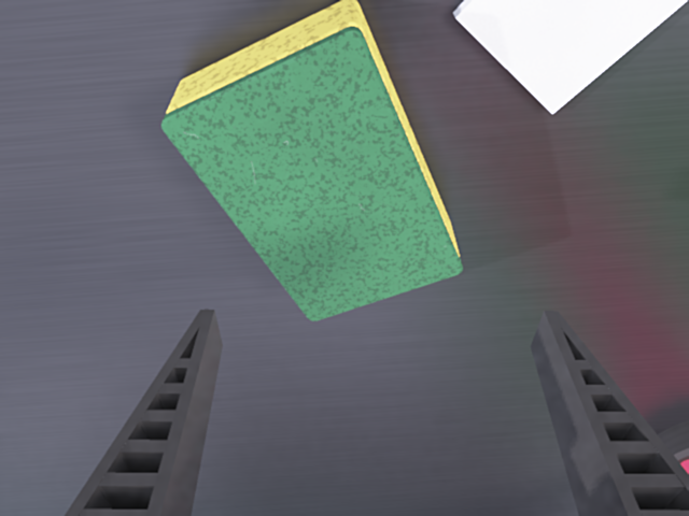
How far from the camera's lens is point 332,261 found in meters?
0.22

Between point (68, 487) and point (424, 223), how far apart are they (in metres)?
0.36

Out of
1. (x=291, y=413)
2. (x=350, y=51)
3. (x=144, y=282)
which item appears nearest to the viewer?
(x=350, y=51)

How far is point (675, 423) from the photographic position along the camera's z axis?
370mm

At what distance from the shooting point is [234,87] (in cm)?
16.8

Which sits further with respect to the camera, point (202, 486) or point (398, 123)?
point (202, 486)

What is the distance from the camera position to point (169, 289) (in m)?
0.27

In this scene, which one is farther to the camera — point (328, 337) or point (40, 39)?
point (328, 337)

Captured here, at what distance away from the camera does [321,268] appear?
0.22 m

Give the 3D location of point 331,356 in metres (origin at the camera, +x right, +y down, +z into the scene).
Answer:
(-0.008, 0.056, 0.311)

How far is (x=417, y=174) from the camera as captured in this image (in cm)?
19.0

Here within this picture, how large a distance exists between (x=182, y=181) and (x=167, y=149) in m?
0.01

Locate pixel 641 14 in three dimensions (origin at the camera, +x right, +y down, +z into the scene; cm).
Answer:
(9.9, -8.2, 18.2)

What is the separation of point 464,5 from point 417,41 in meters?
0.02

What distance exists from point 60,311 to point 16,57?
135 millimetres

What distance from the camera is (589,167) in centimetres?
22.9

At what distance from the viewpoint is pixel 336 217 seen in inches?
7.97

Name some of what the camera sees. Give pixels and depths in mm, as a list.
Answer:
- sponge [318, 163]: 186 mm
- tile [560, 38]: 187 mm
